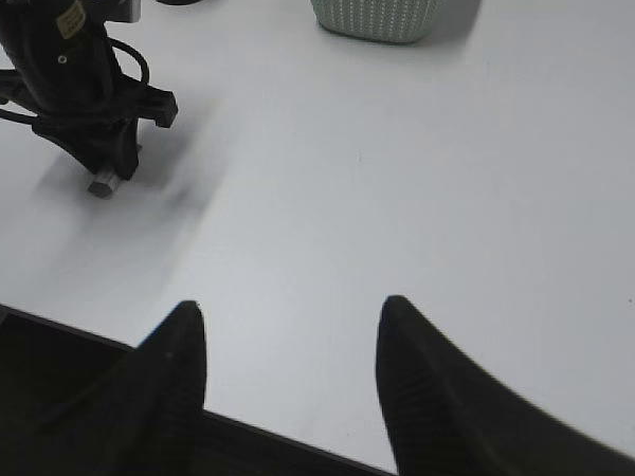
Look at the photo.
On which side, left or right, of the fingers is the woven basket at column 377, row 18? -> Right
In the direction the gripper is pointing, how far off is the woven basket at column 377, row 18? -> 43.4 cm
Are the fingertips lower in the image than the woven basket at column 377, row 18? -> Yes
